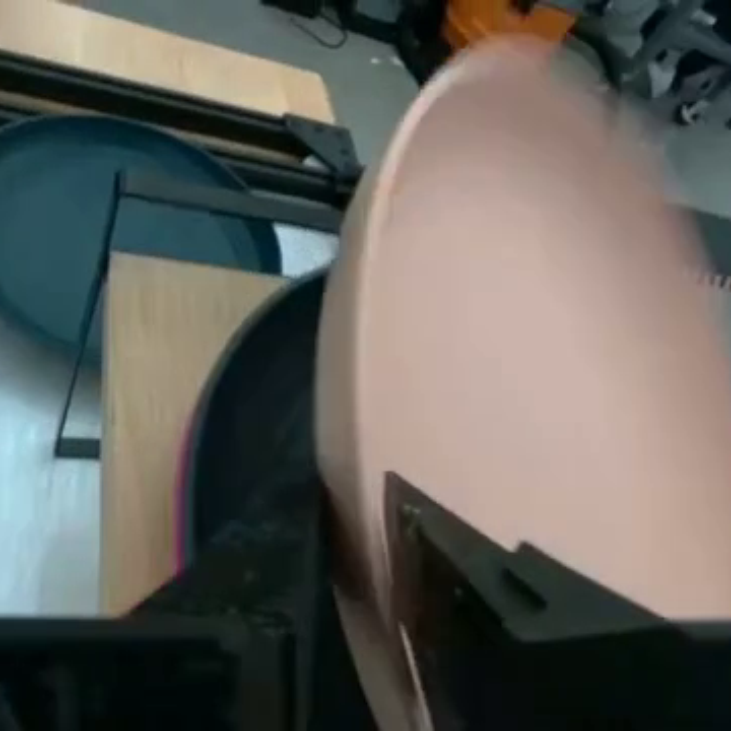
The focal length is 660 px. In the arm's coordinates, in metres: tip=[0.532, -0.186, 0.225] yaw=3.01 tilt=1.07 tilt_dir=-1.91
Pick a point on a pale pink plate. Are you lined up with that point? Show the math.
Pale pink plate: pixel (549, 323)
Spot straight below the gripper: (112, 724)
Error right in the picture ≈ 0.079 m
Error up in the picture ≈ 0.074 m
Picture right, in the arm's axes = (cos(yaw), sin(yaw)) = (cos(3.01), sin(3.01)) = (-0.991, 0.131)
Picture up, in the arm's axes = (-sin(yaw), cos(yaw)) = (-0.131, -0.991)
Move = error right · picture right + error up · picture up = 0.079 · (-0.991, 0.131) + 0.074 · (-0.131, -0.991) = (-0.088, -0.063) m
Target = tip + move = (0.532, -0.186) + (-0.088, -0.063) = (0.444, -0.249) m
Length of the move = √((-0.088)² + (-0.063)²) = 0.108 m
Lined up (within 0.02 m)? 0.108 ≥ 0.02, so no
